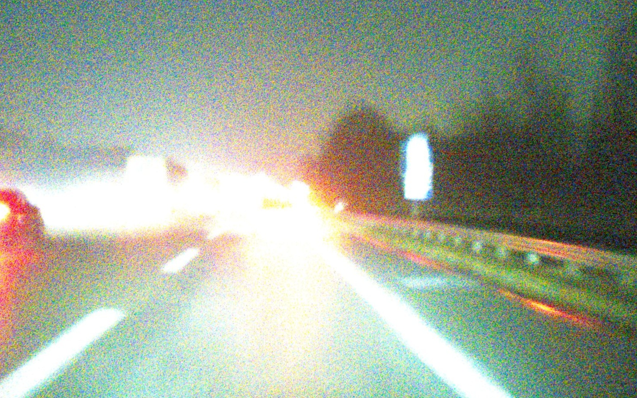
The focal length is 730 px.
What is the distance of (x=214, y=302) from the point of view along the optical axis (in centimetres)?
1038

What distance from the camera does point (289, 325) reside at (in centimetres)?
859

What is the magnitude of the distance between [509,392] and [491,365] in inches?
37.5

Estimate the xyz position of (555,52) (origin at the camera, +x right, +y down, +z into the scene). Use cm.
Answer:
(781, -460, 2436)

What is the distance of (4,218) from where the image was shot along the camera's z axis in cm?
1852

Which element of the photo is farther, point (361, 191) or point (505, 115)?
point (361, 191)

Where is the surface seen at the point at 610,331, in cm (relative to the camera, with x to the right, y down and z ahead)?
(339, 147, 862)

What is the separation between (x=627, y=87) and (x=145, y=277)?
10.8 m

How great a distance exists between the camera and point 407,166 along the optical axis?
32298 mm

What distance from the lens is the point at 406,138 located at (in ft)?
106

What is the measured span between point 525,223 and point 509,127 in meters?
4.30

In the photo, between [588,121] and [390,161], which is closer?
[588,121]

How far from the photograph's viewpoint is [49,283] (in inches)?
483

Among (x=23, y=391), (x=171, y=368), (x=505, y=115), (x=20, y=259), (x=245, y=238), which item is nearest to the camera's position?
(x=23, y=391)

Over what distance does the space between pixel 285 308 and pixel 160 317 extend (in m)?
1.71

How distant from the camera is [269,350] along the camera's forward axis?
7.34m

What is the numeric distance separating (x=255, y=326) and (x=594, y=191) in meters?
15.0

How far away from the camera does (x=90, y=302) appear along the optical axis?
33.3 feet

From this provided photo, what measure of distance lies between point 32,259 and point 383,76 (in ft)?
63.3

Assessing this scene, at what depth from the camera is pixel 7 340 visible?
7.48 m

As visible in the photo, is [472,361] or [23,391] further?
[472,361]

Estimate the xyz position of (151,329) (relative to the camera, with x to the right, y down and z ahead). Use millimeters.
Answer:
(-1937, 1441, 8333)

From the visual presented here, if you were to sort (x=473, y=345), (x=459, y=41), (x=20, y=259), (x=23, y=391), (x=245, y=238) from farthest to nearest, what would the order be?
(x=459, y=41) → (x=245, y=238) → (x=20, y=259) → (x=473, y=345) → (x=23, y=391)
